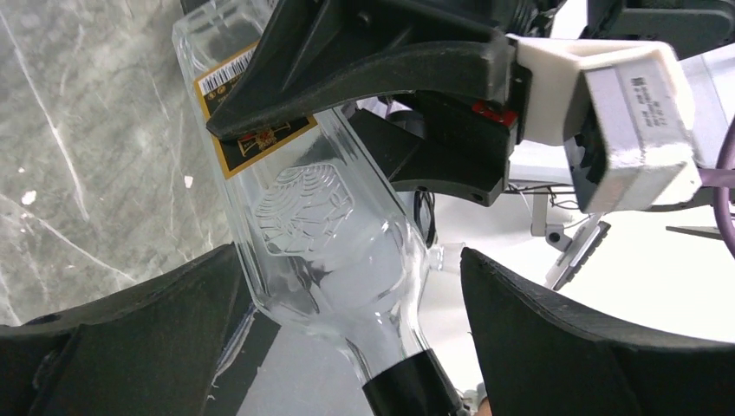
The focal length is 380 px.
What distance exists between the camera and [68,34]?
0.729 feet

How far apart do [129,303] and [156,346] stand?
0.01 metres

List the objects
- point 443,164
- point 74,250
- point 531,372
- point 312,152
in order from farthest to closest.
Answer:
point 74,250
point 443,164
point 312,152
point 531,372

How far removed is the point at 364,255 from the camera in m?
0.13

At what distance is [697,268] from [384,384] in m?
0.94

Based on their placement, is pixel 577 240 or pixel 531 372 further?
pixel 577 240

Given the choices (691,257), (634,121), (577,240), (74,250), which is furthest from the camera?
(691,257)

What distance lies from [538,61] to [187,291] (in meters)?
0.14

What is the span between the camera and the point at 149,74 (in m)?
0.27

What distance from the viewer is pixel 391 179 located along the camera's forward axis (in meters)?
0.21

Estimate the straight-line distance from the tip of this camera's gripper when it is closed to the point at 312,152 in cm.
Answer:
4.4

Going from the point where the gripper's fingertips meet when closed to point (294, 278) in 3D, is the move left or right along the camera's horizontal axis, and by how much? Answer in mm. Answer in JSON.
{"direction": "left", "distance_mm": 19}

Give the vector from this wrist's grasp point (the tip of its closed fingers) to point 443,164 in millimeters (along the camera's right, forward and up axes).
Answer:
(49, 58, 43)

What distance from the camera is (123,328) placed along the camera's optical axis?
0.249 feet

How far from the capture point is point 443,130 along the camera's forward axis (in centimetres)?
19.9

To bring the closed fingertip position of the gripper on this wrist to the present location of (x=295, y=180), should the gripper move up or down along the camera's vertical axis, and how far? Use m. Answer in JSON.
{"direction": "up", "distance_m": 0.029}

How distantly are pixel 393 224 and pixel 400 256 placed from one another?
1.1 centimetres

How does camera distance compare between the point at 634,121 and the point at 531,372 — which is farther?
the point at 634,121

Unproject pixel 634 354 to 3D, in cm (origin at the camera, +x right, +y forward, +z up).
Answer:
(3.8, 5.3, -2.1)

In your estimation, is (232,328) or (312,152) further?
(232,328)

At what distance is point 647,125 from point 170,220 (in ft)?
0.98

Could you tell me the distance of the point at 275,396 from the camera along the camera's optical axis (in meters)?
0.41

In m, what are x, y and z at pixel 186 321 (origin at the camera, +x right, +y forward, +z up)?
(-0.049, 0.102, -0.031)

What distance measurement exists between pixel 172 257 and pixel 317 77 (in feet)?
0.70

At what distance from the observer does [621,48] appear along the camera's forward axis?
0.12 metres

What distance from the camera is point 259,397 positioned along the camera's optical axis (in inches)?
15.04

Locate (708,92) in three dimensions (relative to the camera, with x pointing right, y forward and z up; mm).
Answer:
(228, 246, 79)
